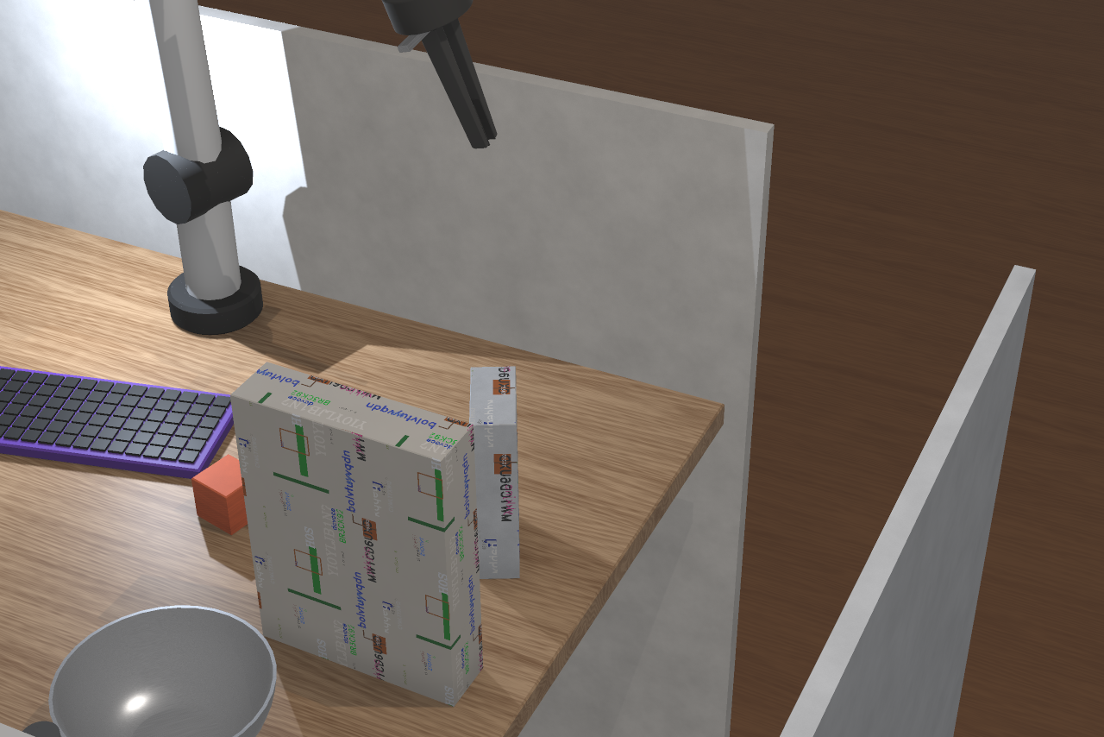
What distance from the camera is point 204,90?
1.86 m

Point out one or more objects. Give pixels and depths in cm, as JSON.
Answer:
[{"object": "keyboard", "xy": [111, 422], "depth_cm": 183.6}]

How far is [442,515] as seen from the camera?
1.41m

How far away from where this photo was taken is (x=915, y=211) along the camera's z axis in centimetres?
366.7

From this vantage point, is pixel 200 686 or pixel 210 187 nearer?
pixel 200 686

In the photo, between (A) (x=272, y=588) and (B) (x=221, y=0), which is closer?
(A) (x=272, y=588)

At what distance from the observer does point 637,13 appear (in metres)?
4.48

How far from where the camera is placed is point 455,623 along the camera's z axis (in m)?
1.48

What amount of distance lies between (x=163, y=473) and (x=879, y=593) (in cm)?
80.2

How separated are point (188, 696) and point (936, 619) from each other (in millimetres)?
670

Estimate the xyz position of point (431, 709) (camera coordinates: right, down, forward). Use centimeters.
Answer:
(-10.3, 29.3, 152.6)

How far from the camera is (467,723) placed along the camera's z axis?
151.3 cm

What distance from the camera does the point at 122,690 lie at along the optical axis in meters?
1.52

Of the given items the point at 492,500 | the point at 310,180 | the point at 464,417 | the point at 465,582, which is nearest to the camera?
the point at 465,582

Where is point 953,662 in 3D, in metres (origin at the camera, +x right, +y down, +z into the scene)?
(0.413, 0.302, 1.828)

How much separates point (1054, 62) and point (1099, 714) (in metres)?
2.15

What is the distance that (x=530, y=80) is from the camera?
1841 mm

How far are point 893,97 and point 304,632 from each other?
2844mm
